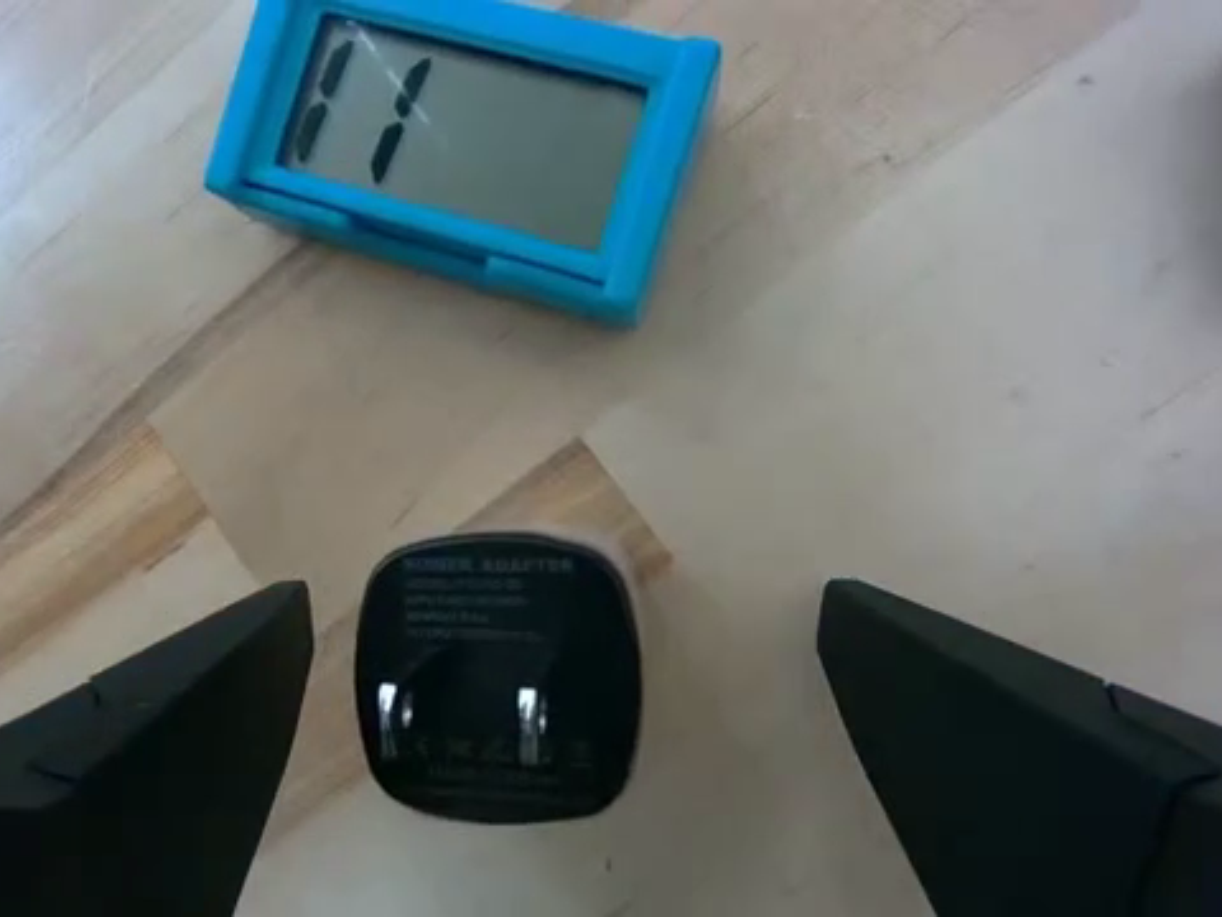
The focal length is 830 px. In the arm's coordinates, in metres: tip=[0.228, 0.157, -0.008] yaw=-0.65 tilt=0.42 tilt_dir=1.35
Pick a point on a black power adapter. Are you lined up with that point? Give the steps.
Black power adapter: at (502, 673)
Spot straight below the gripper: (572, 610)
Gap right in the image ≈ -0.004 m
Gap up in the image ≈ -0.002 m
Image right, in the arm's axes = (cos(yaw), sin(yaw)) = (cos(-0.65), sin(-0.65)) = (0.796, -0.605)
Image up, in the arm's axes = (-sin(yaw), cos(yaw)) = (0.605, 0.796)
Move = gap right × image right + gap up × image up = -0.004 × (0.796, -0.605) + (-0.002) × (0.605, 0.796) = (-0.004, 0.001) m
Goal = tip + move = (0.228, 0.157) + (-0.004, 0.001) = (0.224, 0.158) m
Length of the move = √((-0.004)² + 0.001²) = 0.004 m
Lined up (within 0.02 m)? 0.004 < 0.02, so yes
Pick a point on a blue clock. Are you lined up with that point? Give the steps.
Blue clock: at (467, 128)
Spot straight below the gripper: (572, 610)
Gap right in the image ≈ -0.012 m
Gap up in the image ≈ 0.062 m
Image right, in the arm's axes = (cos(yaw), sin(yaw)) = (cos(-0.65), sin(-0.65)) = (0.796, -0.605)
Image up, in the arm's axes = (-sin(yaw), cos(yaw)) = (0.605, 0.796)
Move = gap right × image right + gap up × image up = -0.012 × (0.796, -0.605) + 0.062 × (0.605, 0.796) = (0.028, 0.057) m
Goal = tip + move = (0.228, 0.157) + (0.028, 0.057) = (0.256, 0.214) m
Length of the move = √(0.028² + 0.057²) = 0.064 m
Lined up (within 0.02 m)? 0.064 ≥ 0.02, so no
